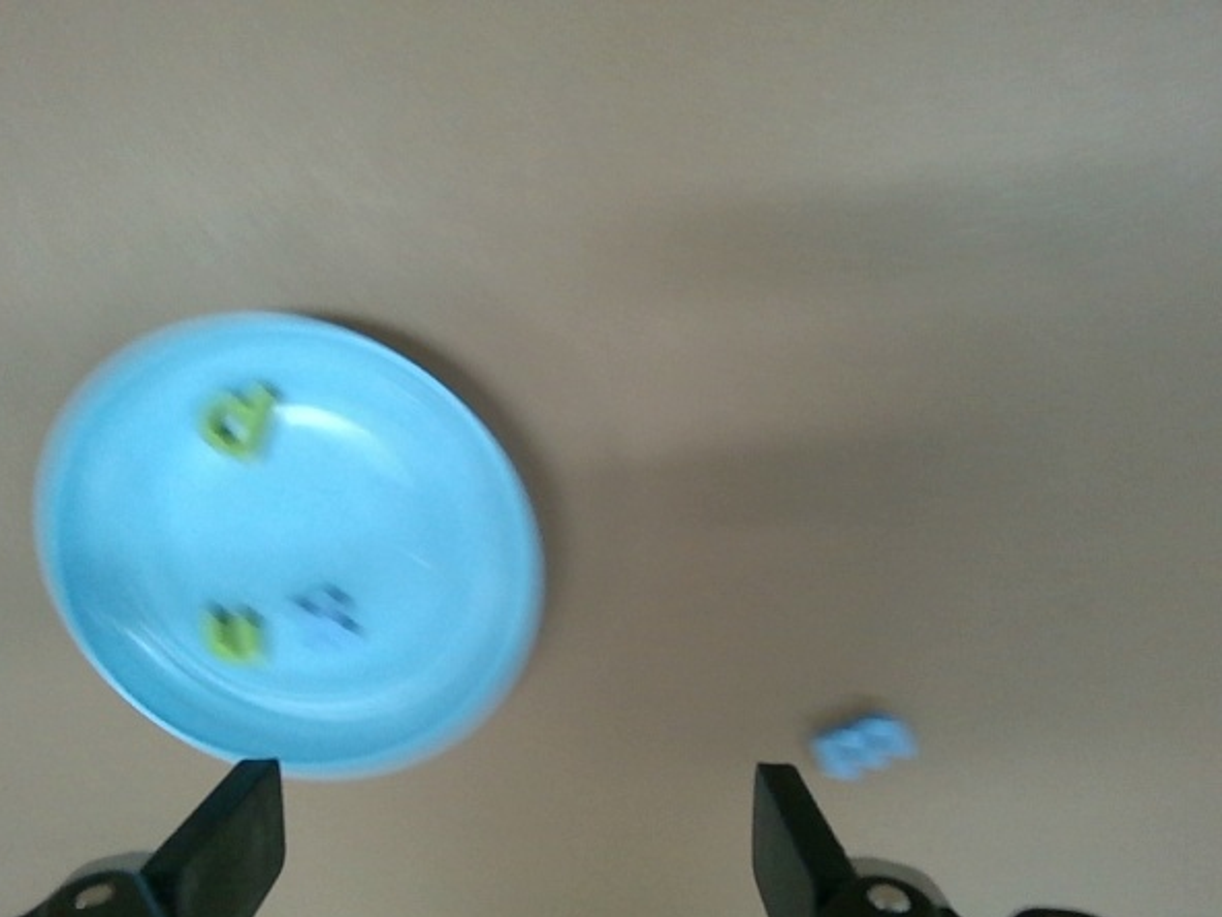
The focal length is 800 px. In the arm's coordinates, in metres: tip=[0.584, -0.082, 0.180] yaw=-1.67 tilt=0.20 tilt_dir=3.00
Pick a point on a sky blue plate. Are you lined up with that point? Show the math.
Sky blue plate: at (294, 556)
Spot straight below the gripper: (547, 524)
Error right in the image ≈ -0.109 m
Error up in the image ≈ -0.011 m
Image right, in the arm's axes = (cos(yaw), sin(yaw)) = (cos(-1.67), sin(-1.67)) = (-0.099, -0.995)
Image up, in the arm's axes = (-sin(yaw), cos(yaw)) = (0.995, -0.099)
Move = error right × image right + error up × image up = -0.109 × (-0.099, -0.995) + (-0.011) × (0.995, -0.099) = (0.000, 0.110) m
New position = tip + move = (0.584, -0.082) + (0.000, 0.110) = (0.584, 0.028) m
Length of the move = √(0.000² + 0.110²) = 0.110 m
Lined up (within 0.02 m)? 0.110 ≥ 0.02, so no
